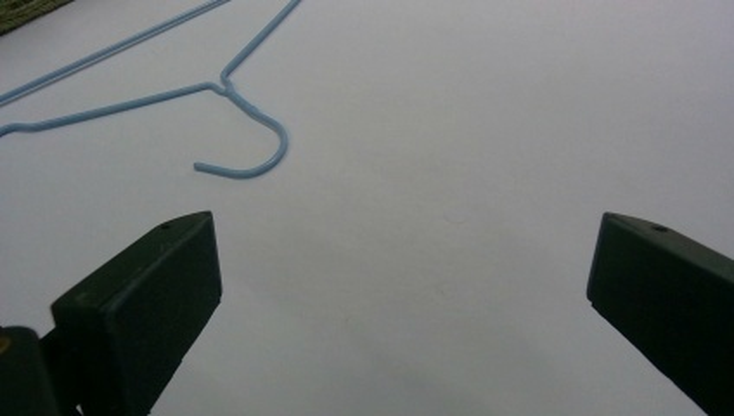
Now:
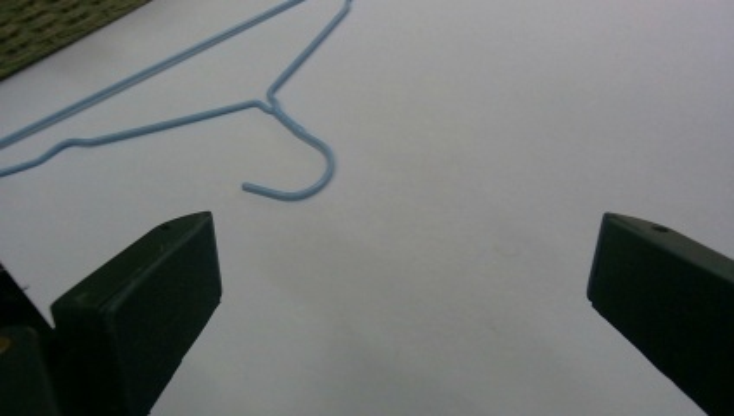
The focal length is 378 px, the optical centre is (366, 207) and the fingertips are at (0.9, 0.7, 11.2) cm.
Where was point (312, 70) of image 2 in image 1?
[267, 52]
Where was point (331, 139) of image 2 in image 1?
[285, 119]
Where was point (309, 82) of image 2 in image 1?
[263, 64]
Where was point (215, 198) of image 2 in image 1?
[166, 178]
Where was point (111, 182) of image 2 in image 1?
[58, 166]
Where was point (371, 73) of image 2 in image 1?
[327, 55]
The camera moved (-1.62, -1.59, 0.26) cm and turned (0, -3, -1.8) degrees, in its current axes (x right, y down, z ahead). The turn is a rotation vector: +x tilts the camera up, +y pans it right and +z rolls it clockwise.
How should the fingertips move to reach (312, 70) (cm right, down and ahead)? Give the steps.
Same point in image 1: (267, 52)
Lens distortion: small
Corrected for the turn = (267, 52) rotated by (0, 3, 1.8) degrees = (293, 51)
Shift in x = 293 - 312 = -19 px
Pixels from centre = 293 - 366 = -73 px
Depth = (focal length * move right - pixels from centre * move ahead) / shift = (378 * (-1.62) - (-73) * 0.26) / (-19) = (-612.36 - (-18.98)) / (-19) = -593.38 / (-19) = 31.2 cm
Right of the camera = (x - centre x) * depth / focal length = (312 - 366) * 31.2 / 378 = -4.5 cm
Down from the camera = (y - centre y) * depth / focal length = (70 - 207) * 31.2 / 378 = -11.3 cm
Offset = (right, down, depth) - fingertips = (-4.5, -11.3, 31.2) - (0.9, 0.7, 11.2) = (-5.4, -12.0, 20.0) cm
Would the fingertips close on that exact spot? no
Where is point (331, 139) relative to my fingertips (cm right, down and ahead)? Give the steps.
Same point in image 1: (285, 119)
Lens distortion: small
Corrected for the turn = (285, 119) rotated by (0, 3, 1.8) degrees = (308, 118)
Shift in x = 308 - 331 = -23 px
Pixels from centre = 308 - 366 = -58 px
Depth = (focal length * move right - pixels from centre * move ahead) / shift = (378 * (-1.62) - (-58) * 0.26) / (-23) = (-612.36 - (-15.08)) / (-23) = -597.28 / (-23) = 26.0 cm
Right of the camera = (x - centre x) * depth / focal length = (331 - 366) * 26.0 / 378 = -2.4 cm
Down from the camera = (y - centre y) * depth / focal length = (139 - 207) * 26.0 / 378 = -4.7 cm
Offset = (right, down, depth) - fingertips = (-2.4, -4.7, 26.0) - (0.9, 0.7, 11.2) = (-3.3, -5.4, 14.8) cm
Would the fingertips close on that exact spot? no
